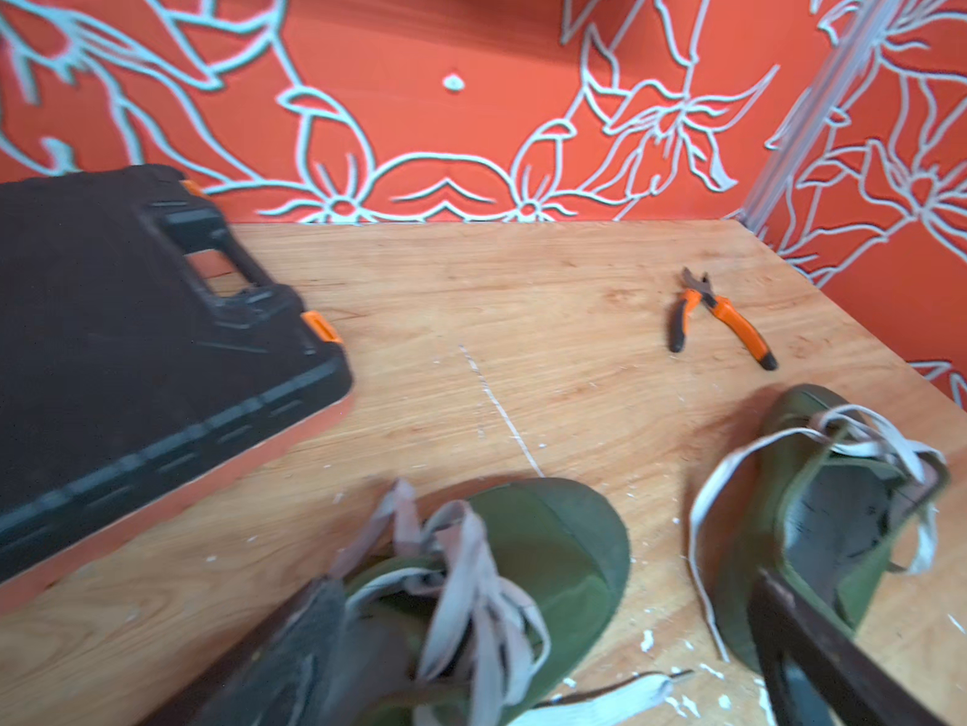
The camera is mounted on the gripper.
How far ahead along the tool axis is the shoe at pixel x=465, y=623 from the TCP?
0.031 metres
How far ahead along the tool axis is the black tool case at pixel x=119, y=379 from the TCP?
0.124 metres
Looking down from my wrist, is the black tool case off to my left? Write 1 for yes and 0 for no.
1
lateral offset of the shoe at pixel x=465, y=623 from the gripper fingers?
left 0.029 metres
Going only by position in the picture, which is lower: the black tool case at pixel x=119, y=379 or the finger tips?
the finger tips
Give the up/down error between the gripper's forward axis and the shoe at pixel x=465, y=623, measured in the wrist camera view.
down 0.060 metres
